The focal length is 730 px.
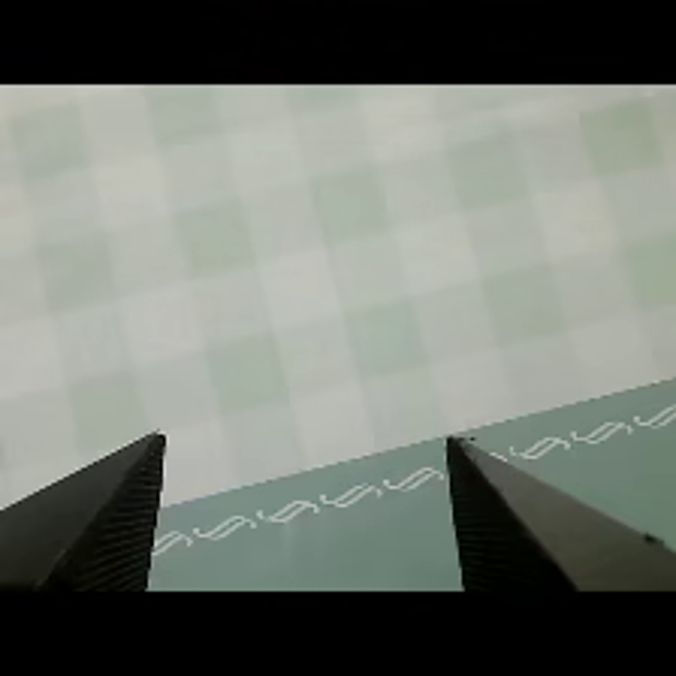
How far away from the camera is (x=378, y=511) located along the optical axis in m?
0.390

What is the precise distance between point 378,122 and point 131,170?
14.3 centimetres

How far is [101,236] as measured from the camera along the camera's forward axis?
40.5cm

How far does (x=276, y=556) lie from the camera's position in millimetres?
388

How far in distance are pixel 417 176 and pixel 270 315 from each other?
114 mm

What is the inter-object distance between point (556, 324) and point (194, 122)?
0.233m

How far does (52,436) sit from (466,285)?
0.241 meters

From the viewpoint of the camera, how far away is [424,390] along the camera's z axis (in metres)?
0.397

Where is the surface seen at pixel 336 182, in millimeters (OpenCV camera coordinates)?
(12, -94, 408)

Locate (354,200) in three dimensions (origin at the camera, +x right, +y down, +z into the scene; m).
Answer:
(0.022, -0.084, 0.407)

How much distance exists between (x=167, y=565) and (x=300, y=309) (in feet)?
0.511

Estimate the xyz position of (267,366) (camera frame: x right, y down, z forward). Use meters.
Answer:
(-0.026, 0.009, 0.398)

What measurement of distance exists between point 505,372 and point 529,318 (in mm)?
33

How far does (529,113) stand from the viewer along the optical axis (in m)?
0.412

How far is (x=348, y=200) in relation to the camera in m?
0.407

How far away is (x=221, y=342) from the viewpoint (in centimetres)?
39.9

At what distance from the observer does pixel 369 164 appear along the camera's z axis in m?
0.409

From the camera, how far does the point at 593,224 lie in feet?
1.332
